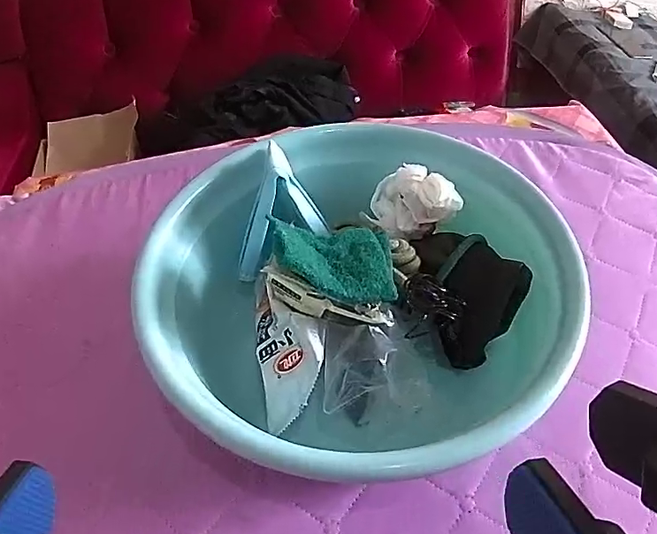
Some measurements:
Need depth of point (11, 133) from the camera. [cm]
It's about 99.7 centimeters away.

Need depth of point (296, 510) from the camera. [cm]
It's about 30.6 centimeters away.

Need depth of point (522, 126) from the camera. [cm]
It's about 60.0 centimeters away.

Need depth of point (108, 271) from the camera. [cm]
It's about 43.6 centimeters away.

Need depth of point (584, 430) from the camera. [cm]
It's about 32.8 centimeters away.

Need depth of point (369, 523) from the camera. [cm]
It's about 29.9 centimeters away.

